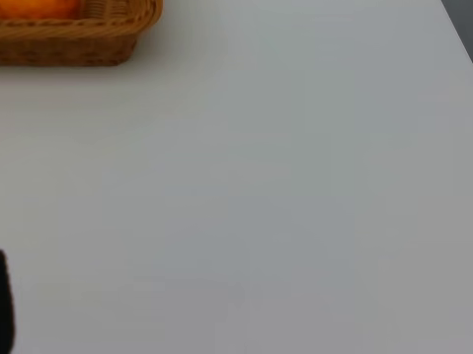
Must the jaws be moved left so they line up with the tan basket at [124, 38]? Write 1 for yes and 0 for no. 1
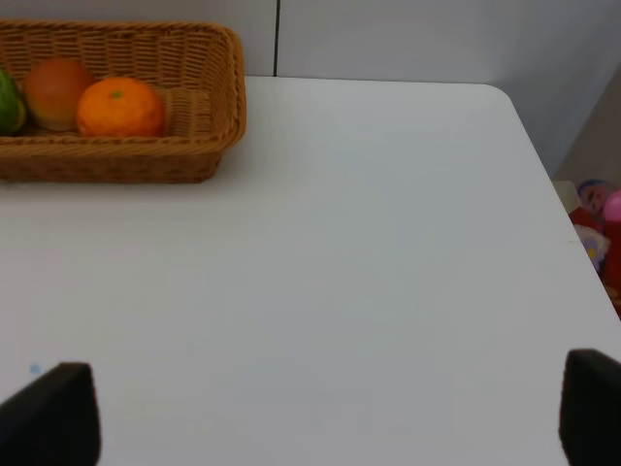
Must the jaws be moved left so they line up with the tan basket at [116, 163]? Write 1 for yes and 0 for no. 1
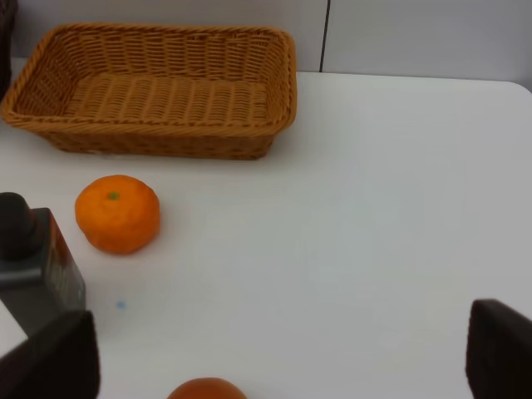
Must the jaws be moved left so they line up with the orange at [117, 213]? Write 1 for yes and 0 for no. 1
